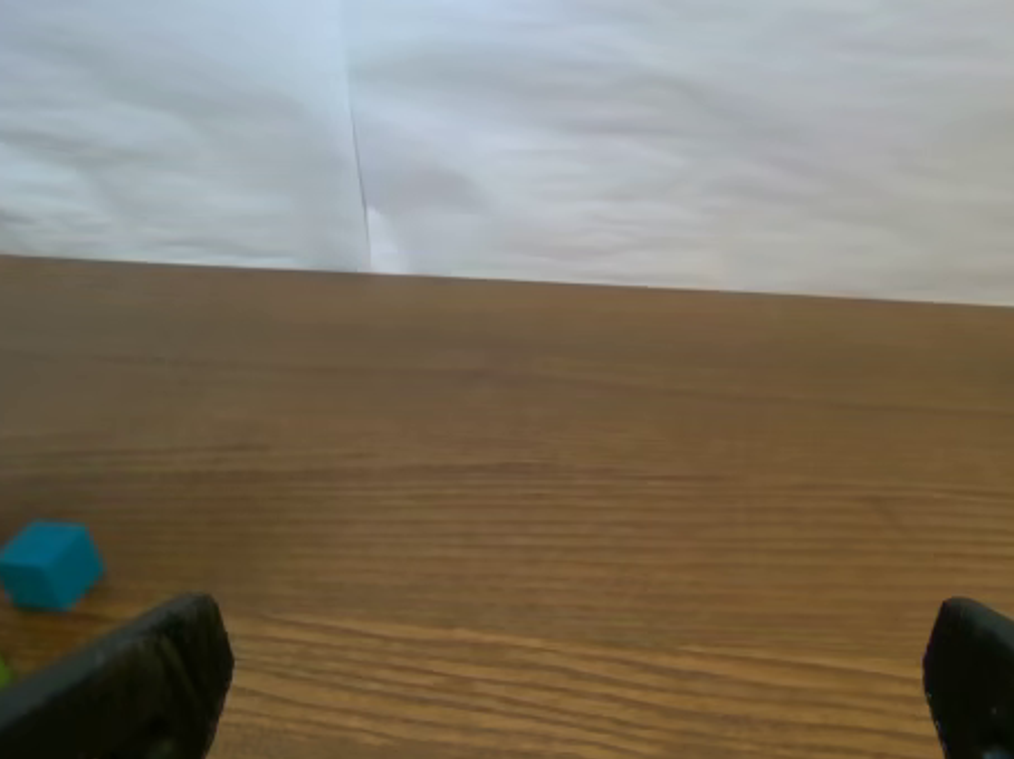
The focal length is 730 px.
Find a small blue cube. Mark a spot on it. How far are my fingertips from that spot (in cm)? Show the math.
Where the fingertips would meet: at (574, 634), depth ≈ 9.9 cm
Small blue cube: at (48, 565), depth ≈ 30.9 cm
Ahead = object depth - fingertip depth = 30.9 - 9.9 = 21.0 cm
Right of the fingertips ≈ -22.3 cm
Down from the fingertips ≈ 3.6 cm
Distance = √(ahead² + right² + down²) = √(21.0² + (-22.3)² + 3.6²) = 30.8 cm
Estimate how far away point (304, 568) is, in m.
0.346
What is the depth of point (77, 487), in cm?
39.3
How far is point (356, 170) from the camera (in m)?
0.602
